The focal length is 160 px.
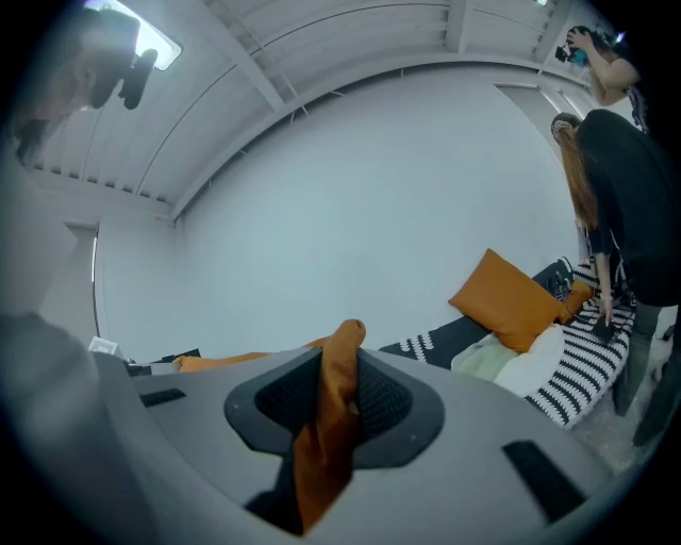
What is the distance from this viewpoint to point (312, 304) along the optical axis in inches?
42.02

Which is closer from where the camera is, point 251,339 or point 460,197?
point 460,197

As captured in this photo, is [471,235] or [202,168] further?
[202,168]

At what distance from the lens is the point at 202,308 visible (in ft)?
4.763

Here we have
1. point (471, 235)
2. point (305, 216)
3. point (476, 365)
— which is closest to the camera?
point (476, 365)

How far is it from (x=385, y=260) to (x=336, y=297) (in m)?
0.384

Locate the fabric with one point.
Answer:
[330,410]

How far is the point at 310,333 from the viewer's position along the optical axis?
1069 mm

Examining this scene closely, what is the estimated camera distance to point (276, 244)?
1162 millimetres

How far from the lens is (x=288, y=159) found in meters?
1.157

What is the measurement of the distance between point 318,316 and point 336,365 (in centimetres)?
99.1

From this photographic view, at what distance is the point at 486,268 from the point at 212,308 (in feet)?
7.438

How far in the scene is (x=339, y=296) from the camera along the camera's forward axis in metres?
1.011

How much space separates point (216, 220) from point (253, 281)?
0.866 meters

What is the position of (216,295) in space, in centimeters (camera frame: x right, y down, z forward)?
(-121.9, 23.1, 136.4)

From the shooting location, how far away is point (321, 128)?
1.079m

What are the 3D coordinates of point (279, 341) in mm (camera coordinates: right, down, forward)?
(-461, 532, 1142)

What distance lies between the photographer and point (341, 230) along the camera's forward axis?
101.7cm
